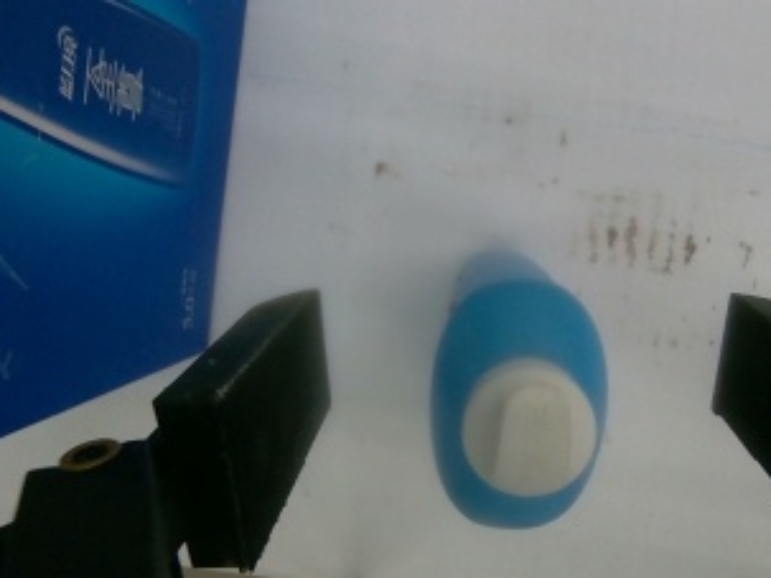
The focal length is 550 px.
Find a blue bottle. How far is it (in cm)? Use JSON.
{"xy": [517, 385], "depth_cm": 12.9}
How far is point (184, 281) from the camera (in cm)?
27.9
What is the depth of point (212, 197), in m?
0.294
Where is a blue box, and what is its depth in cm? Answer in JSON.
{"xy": [97, 120], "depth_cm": 19.5}
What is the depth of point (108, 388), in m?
0.231
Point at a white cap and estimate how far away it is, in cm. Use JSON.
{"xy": [530, 416], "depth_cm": 12.3}
